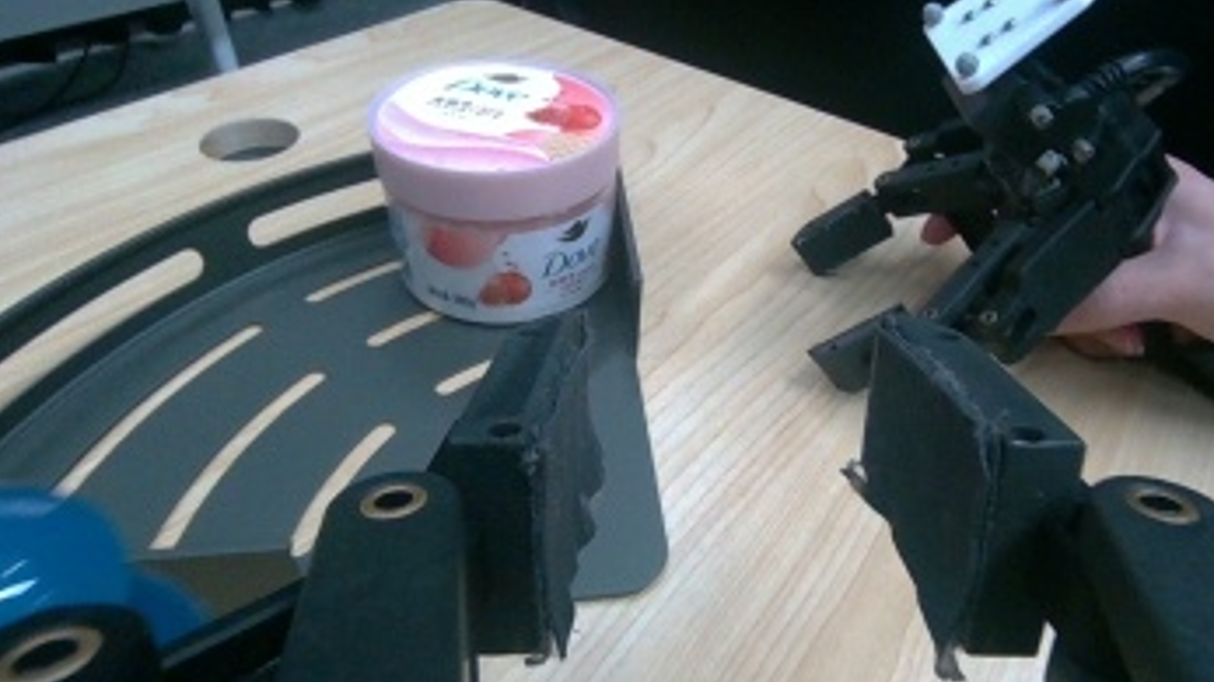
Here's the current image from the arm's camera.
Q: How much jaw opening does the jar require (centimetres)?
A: 8.4 cm.
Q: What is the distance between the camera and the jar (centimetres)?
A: 28.1 cm.
